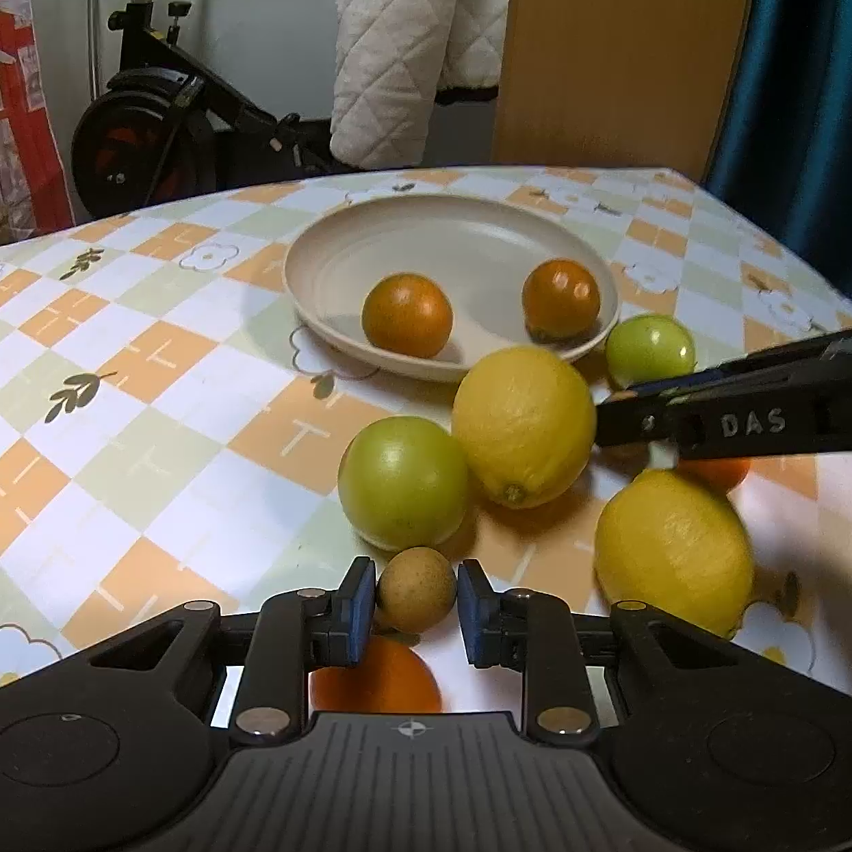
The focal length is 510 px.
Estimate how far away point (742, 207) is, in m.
0.551
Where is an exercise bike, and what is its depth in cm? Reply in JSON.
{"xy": [145, 145], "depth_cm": 93.8}
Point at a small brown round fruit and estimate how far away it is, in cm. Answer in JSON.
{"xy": [408, 312], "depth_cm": 22.9}
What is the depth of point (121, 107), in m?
0.862
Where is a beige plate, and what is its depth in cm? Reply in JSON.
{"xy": [480, 250], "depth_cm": 33.2}
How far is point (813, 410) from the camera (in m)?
0.105
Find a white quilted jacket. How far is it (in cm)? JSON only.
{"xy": [408, 43], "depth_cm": 60.1}
